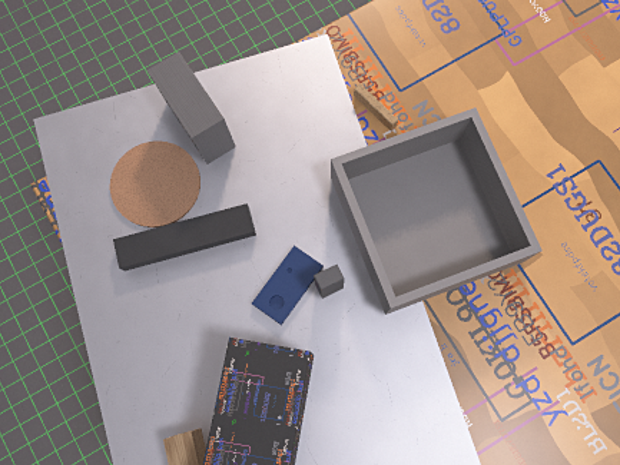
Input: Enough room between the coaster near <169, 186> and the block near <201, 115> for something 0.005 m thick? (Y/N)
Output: Y
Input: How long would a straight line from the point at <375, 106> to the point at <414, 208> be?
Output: 0.114 m
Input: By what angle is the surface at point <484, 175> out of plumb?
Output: 1 degree
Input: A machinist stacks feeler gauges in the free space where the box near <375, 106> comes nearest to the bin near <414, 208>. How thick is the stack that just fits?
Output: 0.027 m
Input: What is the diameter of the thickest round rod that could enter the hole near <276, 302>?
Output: 0.014 m
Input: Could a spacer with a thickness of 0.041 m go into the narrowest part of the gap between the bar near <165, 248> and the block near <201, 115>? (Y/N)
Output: Y
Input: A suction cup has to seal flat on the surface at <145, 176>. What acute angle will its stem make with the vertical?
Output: 0 degrees
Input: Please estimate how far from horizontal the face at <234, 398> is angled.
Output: 0 degrees
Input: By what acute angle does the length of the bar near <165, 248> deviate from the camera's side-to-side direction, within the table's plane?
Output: 15 degrees
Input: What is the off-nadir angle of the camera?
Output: 15 degrees
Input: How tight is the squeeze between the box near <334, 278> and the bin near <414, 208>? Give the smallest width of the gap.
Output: 0.029 m
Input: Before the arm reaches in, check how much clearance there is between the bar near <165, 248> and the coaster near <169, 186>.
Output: 0.005 m
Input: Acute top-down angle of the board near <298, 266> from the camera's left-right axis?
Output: 54 degrees
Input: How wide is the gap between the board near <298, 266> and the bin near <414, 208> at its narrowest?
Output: 0.040 m
